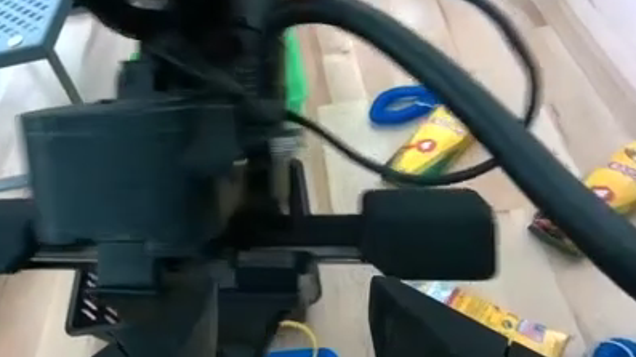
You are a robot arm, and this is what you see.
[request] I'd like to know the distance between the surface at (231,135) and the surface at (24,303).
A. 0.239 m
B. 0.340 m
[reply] B
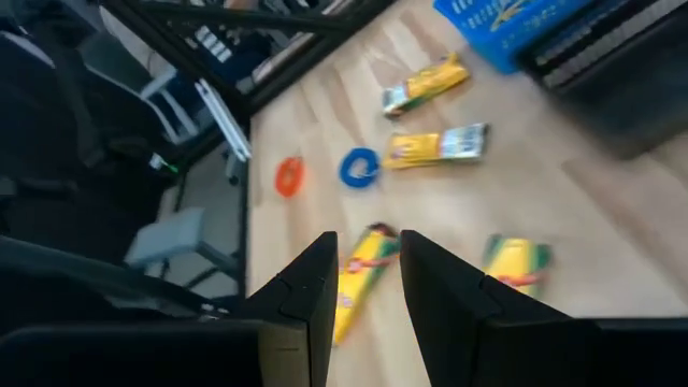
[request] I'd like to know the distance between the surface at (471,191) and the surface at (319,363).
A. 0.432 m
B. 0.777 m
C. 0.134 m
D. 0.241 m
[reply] D
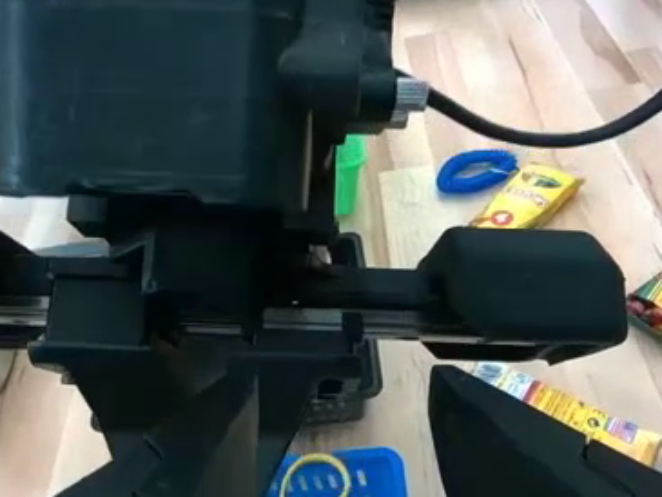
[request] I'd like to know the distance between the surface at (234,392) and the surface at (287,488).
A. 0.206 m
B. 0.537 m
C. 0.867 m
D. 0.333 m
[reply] A
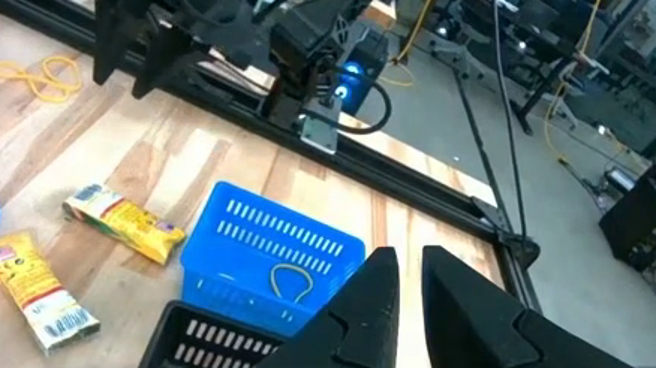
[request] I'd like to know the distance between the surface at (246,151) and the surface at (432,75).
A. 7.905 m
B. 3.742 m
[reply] B
